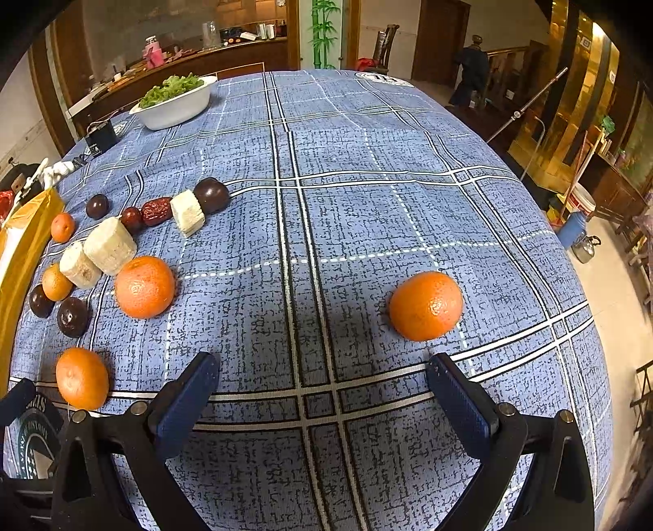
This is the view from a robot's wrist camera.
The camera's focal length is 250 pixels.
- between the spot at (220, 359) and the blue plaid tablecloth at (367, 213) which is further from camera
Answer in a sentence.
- Seen from the camera, of the spot at (220, 359) and the blue plaid tablecloth at (367, 213) the further one is the blue plaid tablecloth at (367, 213).
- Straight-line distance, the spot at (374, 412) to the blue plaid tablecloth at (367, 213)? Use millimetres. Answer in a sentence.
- The real-world distance between the spot at (374, 412) and the blue plaid tablecloth at (367, 213) is approximately 122 mm.
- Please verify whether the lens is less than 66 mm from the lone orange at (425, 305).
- No.
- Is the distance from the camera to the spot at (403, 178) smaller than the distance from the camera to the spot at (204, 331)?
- No.
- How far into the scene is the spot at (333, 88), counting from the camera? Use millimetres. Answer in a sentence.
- The depth of the spot at (333, 88) is 319 mm.
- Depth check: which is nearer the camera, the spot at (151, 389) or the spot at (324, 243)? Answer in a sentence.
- For the spot at (151, 389) versus the spot at (324, 243), closer to the camera is the spot at (151, 389).
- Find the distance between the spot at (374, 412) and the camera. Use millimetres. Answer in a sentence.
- Looking through the camera, the spot at (374, 412) is about 98 mm away.
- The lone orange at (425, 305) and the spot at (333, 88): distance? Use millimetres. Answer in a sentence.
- As the crow flies, the lone orange at (425, 305) to the spot at (333, 88) is 394 mm.
